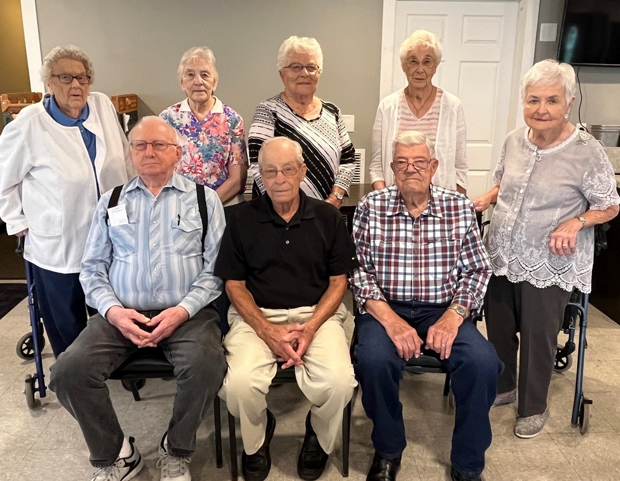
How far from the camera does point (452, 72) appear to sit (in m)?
4.14

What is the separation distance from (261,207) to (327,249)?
0.99 feet

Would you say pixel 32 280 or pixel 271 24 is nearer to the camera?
pixel 32 280

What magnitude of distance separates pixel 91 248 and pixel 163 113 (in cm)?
74

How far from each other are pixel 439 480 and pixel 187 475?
928 millimetres

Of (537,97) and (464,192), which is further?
(464,192)

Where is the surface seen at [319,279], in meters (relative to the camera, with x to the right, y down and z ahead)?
(0.04, 0.15, 2.01)

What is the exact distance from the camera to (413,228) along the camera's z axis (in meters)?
1.99

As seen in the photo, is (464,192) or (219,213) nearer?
(219,213)

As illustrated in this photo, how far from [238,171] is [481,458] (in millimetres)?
1544

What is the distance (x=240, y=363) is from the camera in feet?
5.97

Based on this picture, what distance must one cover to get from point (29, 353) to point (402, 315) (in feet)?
6.76

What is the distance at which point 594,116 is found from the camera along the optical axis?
4.17m

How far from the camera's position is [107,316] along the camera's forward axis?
1.89m

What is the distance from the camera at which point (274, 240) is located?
1959 mm

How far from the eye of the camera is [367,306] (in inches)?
79.0

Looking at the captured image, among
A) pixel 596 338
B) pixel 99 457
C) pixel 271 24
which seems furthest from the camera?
pixel 271 24

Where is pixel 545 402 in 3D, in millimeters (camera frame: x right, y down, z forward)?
(999, 684, 2189)

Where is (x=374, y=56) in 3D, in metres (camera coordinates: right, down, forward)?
(0.50, -1.42, 3.99)

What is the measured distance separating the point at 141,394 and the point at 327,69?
273cm

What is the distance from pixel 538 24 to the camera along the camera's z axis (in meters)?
3.94

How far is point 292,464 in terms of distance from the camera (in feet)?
6.57

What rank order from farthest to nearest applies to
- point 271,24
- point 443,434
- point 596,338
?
1. point 271,24
2. point 596,338
3. point 443,434
